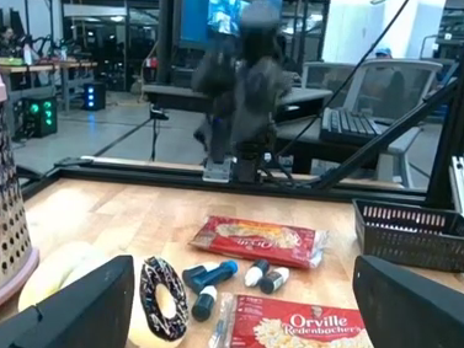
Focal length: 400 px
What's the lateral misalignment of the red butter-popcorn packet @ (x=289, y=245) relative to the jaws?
right: 99 millimetres

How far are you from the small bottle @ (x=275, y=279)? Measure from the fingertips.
about 345 millimetres

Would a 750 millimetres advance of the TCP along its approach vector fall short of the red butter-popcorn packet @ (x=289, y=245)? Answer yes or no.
no

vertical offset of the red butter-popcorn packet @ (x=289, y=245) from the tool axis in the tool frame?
down: 182 millimetres

